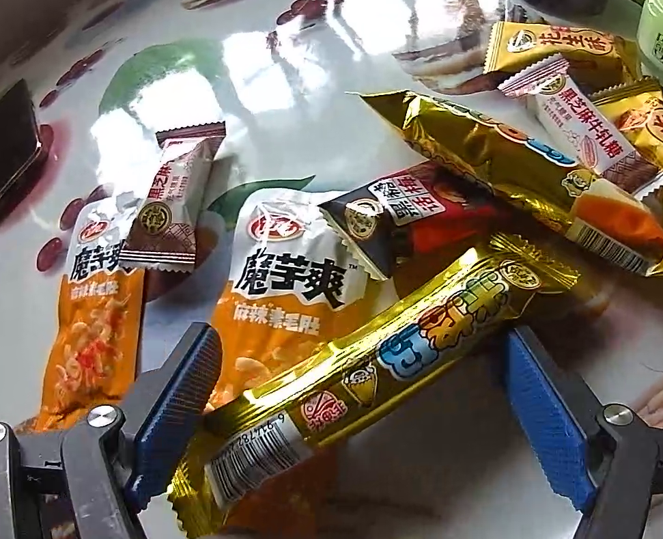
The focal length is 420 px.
Input: Are the camera and the point at <323, 478> separated by more than 20 cm?
Output: no
Input: Depth estimate for the long gold foil snack bar at <359, 375>, please. [cm] Leave out the unit.
Output: 10.3
Input: Is the separation between the point at <360, 248> and the camera under 8.4 cm?
Output: no
Input: What's the z-distance of the point at <245, 419> from the camera, in cm? Leave out the unit.
Output: 10.1
